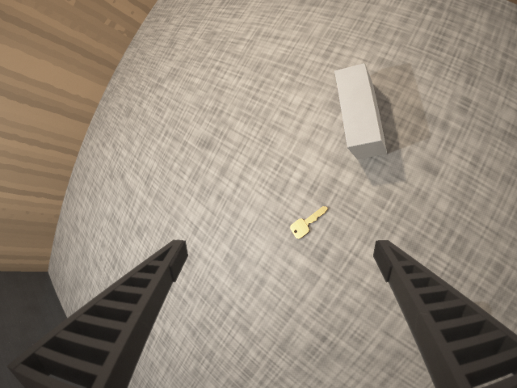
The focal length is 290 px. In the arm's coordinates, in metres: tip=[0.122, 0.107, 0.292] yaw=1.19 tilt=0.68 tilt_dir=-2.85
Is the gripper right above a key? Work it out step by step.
Key: pixel (304, 224)
Where the gripper would land if it went straight down: (365, 240)
Error right in the picture ≈ -0.069 m
Error up in the picture ≈ 0.020 m
Picture right, in the arm's axes = (cos(yaw), sin(yaw)) = (cos(1.19), sin(1.19)) = (0.372, 0.928)
Picture up, in the arm's axes = (-sin(yaw), cos(yaw)) = (-0.928, 0.372)
Move = error right * picture right + error up * picture up = -0.069 * (0.372, 0.928) + 0.020 * (-0.928, 0.372) = (-0.044, -0.057) m
New position = tip + move = (0.122, 0.107) + (-0.044, -0.057) = (0.078, 0.050) m
Distance to move = sqrt((-0.044)^2 + (-0.057)^2) = 0.072 m
Lined up (within 0.02 m)? 0.072 >= 0.02, so no
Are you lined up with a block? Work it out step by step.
Block: pixel (360, 112)
Where the gripper would land if it went straight down: (365, 240)
Error right in the picture ≈ 0.009 m
Error up in the picture ≈ 0.122 m
Picture right, in the arm's axes = (cos(yaw), sin(yaw)) = (cos(1.19), sin(1.19)) = (0.372, 0.928)
Picture up, in the arm's axes = (-sin(yaw), cos(yaw)) = (-0.928, 0.372)
Move = error right * picture right + error up * picture up = 0.009 * (0.372, 0.928) + 0.122 * (-0.928, 0.372) = (-0.110, 0.054) m
New position = tip + move = (0.122, 0.107) + (-0.110, 0.054) = (0.012, 0.161) m
Distance to move = sqrt((-0.110)^2 + 0.054^2) = 0.123 m
Lined up (within 0.02 m)? 0.123 >= 0.02, so no
